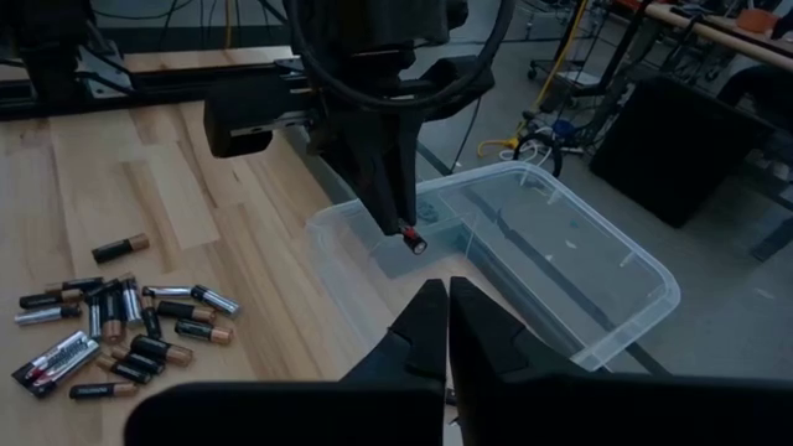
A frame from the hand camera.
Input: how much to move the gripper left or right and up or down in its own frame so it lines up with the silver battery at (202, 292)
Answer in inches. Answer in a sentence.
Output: The alignment correction needed for the silver battery at (202, 292) in the end effector's frame is 7.8 in to the left and 5.5 in down.
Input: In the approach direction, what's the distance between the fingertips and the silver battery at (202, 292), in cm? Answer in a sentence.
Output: Depth-wise, along the approach, the silver battery at (202, 292) lies in front of the fingers by 23.8 cm.
